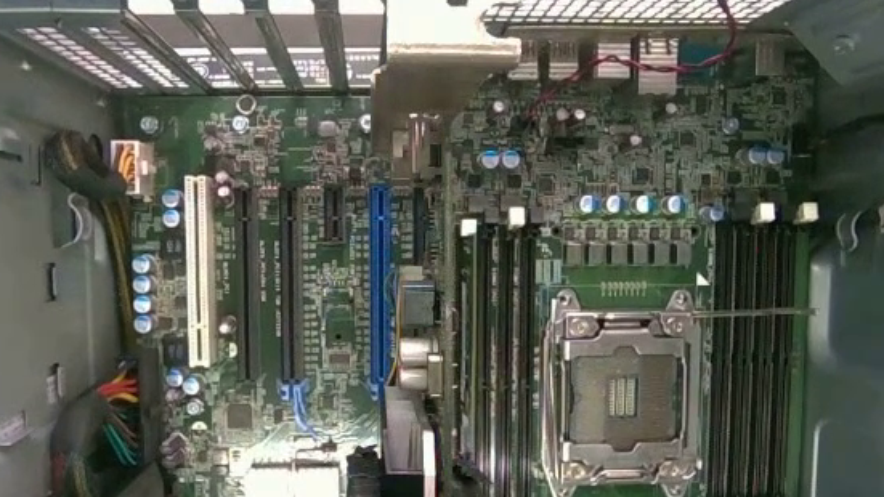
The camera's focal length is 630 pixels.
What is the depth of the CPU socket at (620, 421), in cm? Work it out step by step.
True size: about 8.3 cm
Edge pixels: (620, 311), (620, 483)
Size in pixels = 483 - 311 = 172 px
Depth = focal length * true size / size in pixels = 630 * 8.3 / 172 = 30.4 cm
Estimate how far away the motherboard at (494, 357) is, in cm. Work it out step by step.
True size: about 30.3 cm
Edge pixels: (166, 380), (803, 337)
Size in pixels = sqrt((803 - 166)^2 + (380 - 337)^2) = 638 px
Depth = focal length * true size / size in pixels = 630 * 30.3 / 638 = 29.9 cm
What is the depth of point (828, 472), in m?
0.29
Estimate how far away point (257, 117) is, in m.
0.29
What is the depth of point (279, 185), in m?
0.29
